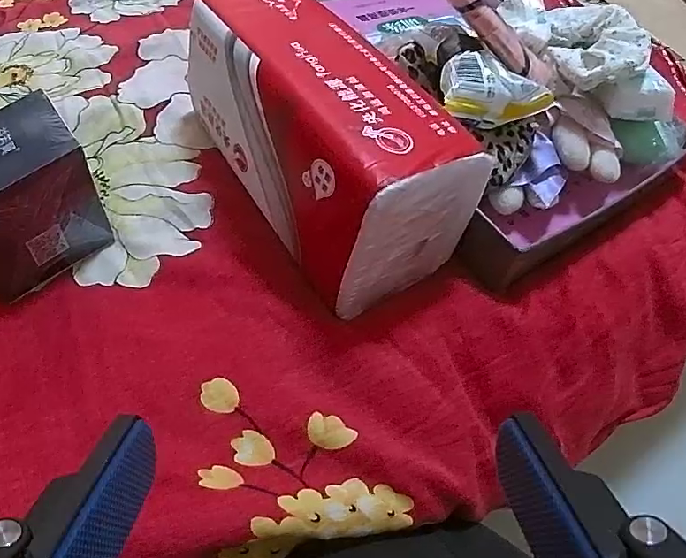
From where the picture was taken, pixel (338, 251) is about 0.23 m away.
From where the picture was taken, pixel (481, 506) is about 0.24 m away.
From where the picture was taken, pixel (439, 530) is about 0.23 m away.
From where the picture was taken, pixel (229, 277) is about 0.27 m away.
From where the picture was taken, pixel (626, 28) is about 0.30 m away.
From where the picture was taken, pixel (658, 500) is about 0.70 m away.
